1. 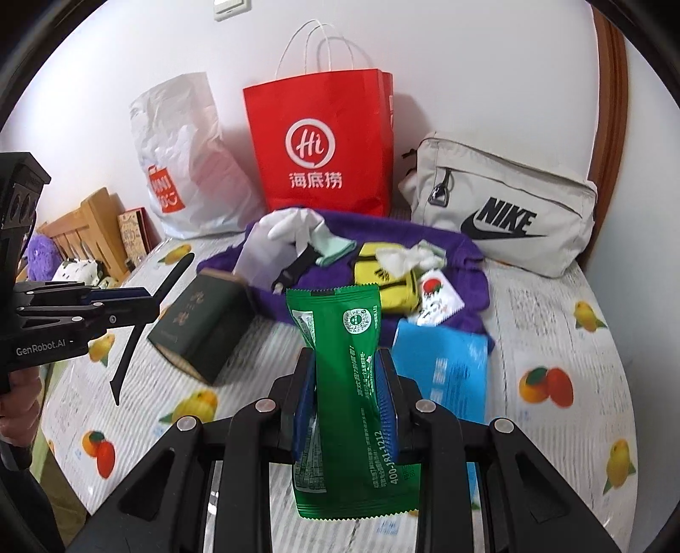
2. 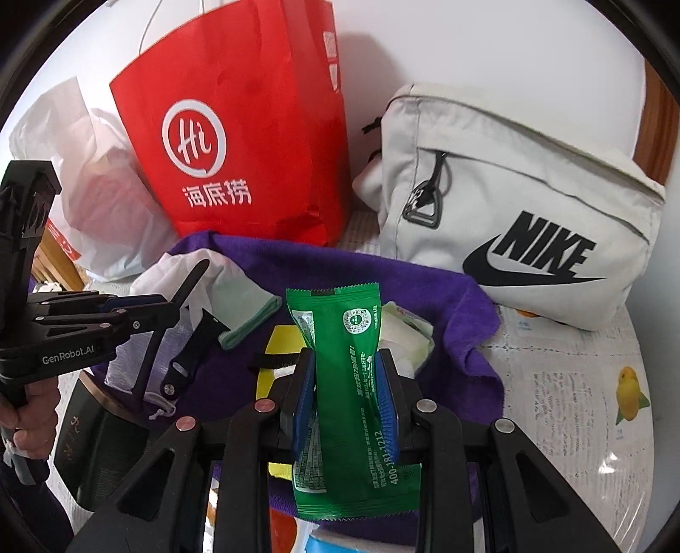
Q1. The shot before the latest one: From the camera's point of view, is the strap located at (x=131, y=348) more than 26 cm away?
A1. No

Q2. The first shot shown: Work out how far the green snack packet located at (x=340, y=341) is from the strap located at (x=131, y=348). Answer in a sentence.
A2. The distance from the green snack packet located at (x=340, y=341) to the strap located at (x=131, y=348) is 15.0 cm.

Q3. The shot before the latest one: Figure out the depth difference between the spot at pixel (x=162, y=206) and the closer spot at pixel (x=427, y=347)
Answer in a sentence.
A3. Subtracting the depth of the spot at pixel (x=427, y=347) from that of the spot at pixel (x=162, y=206) gives 20.0 cm.

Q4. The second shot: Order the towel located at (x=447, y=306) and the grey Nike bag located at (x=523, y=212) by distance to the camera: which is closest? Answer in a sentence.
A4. In the depth comparison of the towel located at (x=447, y=306) and the grey Nike bag located at (x=523, y=212), the closer one is the grey Nike bag.

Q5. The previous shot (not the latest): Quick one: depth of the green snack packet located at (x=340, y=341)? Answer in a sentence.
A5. The camera is separated from the green snack packet located at (x=340, y=341) by 13.1 cm.

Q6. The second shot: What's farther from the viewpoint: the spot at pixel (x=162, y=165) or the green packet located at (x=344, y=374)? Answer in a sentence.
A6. Of the spot at pixel (x=162, y=165) and the green packet located at (x=344, y=374), the more distant from the viewpoint is the spot at pixel (x=162, y=165).

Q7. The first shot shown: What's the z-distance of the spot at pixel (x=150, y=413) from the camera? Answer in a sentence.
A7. The spot at pixel (x=150, y=413) is at a depth of 21.6 cm.

